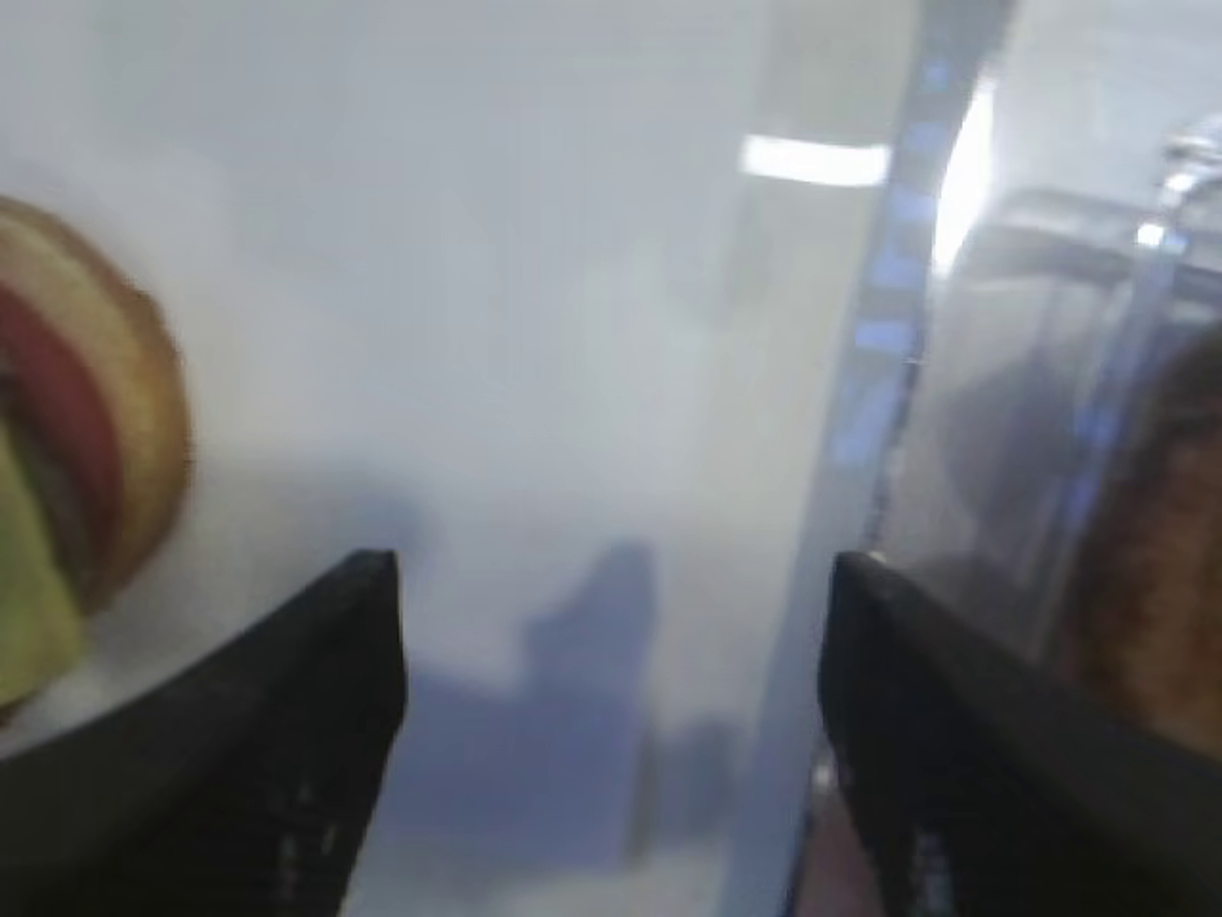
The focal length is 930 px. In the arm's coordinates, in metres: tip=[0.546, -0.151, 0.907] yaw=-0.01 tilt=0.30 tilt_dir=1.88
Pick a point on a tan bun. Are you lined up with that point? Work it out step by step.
Tan bun: at (52, 268)
Spot straight below the gripper: (645, 515)
Offset right in the picture ≈ -0.113 m
Offset up in the picture ≈ 0.049 m
Picture right, in the arm's axes = (cos(yaw), sin(yaw)) = (cos(-0.01), sin(-0.01)) = (1.000, -0.010)
Picture up, in the arm's axes = (-sin(yaw), cos(yaw)) = (0.010, 1.000)
Move = offset right × picture right + offset up × picture up = -0.113 × (1.000, -0.010) + 0.049 × (0.010, 1.000) = (-0.113, 0.050) m
Goal = tip + move = (0.546, -0.151) + (-0.113, 0.050) = (0.433, -0.101) m
Distance to move = √((-0.113)² + 0.050²) = 0.124 m
Lined up (within 0.02 m)? 0.124 ≥ 0.02, so no
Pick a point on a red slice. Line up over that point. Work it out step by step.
Red slice: at (62, 405)
Spot straight below the gripper: (645, 515)
Offset right in the picture ≈ -0.107 m
Offset up in the picture ≈ 0.024 m
Picture right, in the arm's axes = (cos(yaw), sin(yaw)) = (cos(-0.01), sin(-0.01)) = (1.000, -0.010)
Picture up, in the arm's axes = (-sin(yaw), cos(yaw)) = (0.010, 1.000)
Move = offset right × picture right + offset up × picture up = -0.107 × (1.000, -0.010) + 0.024 × (0.010, 1.000) = (-0.107, 0.025) m
Goal = tip + move = (0.546, -0.151) + (-0.107, 0.025) = (0.439, -0.126) m
Distance to move = √((-0.107)² + 0.025²) = 0.110 m
Lined up before the move (within 0.02 m)? 0.110 ≥ 0.02, so no
